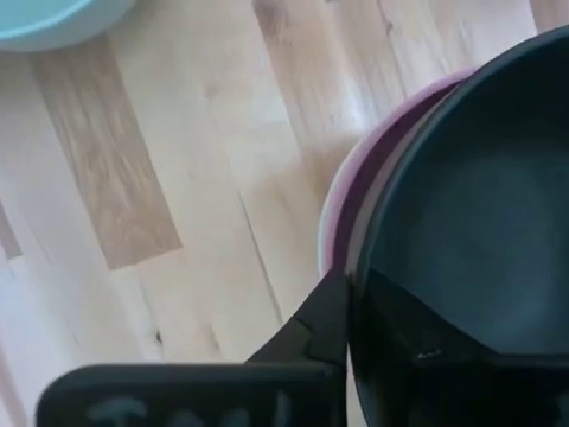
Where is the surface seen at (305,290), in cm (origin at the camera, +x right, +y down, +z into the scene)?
(1.4, 4.9, 24.9)

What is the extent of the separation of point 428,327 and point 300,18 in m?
0.221

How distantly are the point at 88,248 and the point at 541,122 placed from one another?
24.1cm

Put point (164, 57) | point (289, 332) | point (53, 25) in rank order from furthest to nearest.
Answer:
point (164, 57) → point (53, 25) → point (289, 332)

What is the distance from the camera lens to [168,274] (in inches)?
9.60

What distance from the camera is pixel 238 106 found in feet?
0.784

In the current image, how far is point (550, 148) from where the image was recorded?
12.9cm

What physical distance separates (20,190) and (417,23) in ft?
0.865

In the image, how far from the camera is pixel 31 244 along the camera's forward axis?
239mm

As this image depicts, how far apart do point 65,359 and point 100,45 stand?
0.627ft

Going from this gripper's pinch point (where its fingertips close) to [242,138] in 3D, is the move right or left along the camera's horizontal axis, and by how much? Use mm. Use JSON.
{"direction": "left", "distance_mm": 43}

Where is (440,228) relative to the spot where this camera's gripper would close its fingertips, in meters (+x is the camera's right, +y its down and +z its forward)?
(0.037, -0.014, 0.024)

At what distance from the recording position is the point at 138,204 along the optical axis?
0.788ft

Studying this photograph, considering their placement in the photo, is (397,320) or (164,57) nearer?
(397,320)

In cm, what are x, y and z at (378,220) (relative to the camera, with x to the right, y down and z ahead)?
(2.2, 0.2, 9.0)

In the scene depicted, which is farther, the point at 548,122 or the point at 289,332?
the point at 548,122

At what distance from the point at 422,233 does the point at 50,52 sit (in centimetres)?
23.3

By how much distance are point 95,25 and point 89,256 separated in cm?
13.0

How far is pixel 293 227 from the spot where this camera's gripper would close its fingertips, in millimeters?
138

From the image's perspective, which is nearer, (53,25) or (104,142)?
(53,25)

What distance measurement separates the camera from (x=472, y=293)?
0.443 ft

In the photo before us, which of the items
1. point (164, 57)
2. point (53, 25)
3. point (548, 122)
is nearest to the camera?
point (548, 122)

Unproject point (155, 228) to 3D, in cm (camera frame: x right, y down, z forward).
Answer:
(-7.8, 0.9, 24.2)

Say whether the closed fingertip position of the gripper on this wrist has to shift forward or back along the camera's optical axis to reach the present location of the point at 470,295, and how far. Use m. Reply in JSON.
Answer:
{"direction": "forward", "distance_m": 0.027}

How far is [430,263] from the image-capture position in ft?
0.434

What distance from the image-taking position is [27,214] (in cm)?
23.8

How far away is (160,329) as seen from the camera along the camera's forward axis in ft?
0.807
